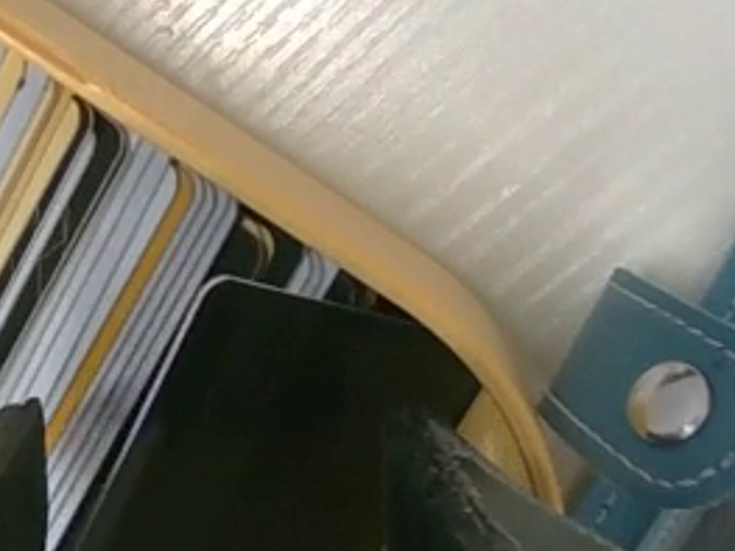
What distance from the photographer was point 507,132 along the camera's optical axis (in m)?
0.176

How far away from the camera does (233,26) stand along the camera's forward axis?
18.0 centimetres

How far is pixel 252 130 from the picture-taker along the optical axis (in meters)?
0.181

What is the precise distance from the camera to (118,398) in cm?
15.0

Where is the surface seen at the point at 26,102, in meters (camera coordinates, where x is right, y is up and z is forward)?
(-0.044, 0.022, 0.151)

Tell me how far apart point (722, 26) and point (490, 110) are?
33 millimetres

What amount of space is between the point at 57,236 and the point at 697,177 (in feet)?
0.288

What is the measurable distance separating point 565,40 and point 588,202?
0.023 meters

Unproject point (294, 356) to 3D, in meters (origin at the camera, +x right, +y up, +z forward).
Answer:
(-0.009, -0.010, 0.150)

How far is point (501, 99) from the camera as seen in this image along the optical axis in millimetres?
176

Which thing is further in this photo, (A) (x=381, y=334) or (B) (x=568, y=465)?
(B) (x=568, y=465)

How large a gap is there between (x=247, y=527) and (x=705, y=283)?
7.2 centimetres

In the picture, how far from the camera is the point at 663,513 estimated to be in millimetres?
171

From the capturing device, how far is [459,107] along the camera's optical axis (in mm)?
177

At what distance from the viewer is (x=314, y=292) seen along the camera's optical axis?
150 mm

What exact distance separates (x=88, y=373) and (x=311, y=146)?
0.050m

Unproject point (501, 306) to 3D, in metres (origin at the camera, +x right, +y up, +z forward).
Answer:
(0.019, -0.005, 0.178)

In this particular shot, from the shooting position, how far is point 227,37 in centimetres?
18.0

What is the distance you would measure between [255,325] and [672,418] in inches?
2.33

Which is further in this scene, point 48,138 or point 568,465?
point 568,465
